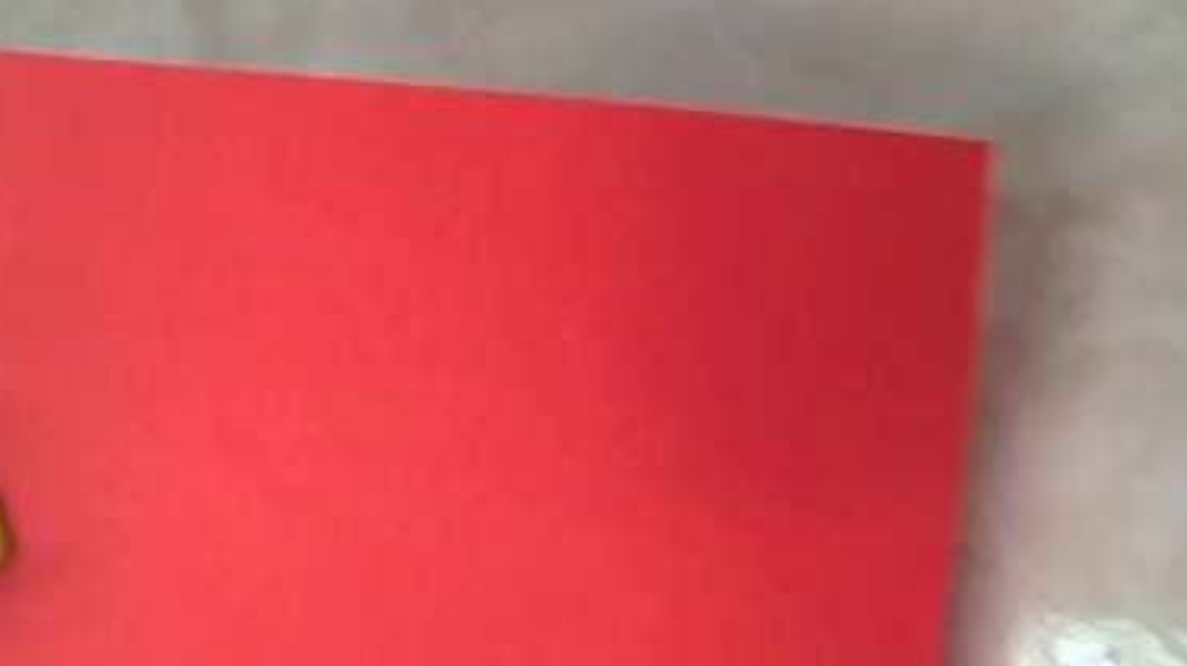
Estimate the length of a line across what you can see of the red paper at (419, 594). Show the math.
Physical size: about 17.6 cm
Edges: (14, 555), (939, 645)
Apparent size = sqrt((939 - 14)^2 + (645 - 555)^2) = 929 px
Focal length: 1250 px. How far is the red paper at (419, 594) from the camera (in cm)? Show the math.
Depth = focal length * physical size / apparent size = 1250 * 17.6 / 929 = 23.7 cm
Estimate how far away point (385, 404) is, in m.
0.219
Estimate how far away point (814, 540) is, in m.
0.210
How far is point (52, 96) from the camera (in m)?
0.217
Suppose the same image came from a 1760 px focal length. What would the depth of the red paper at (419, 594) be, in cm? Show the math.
Depth = focal length * physical size / apparent size = 1760 * 17.6 / 929 = 33.3 cm
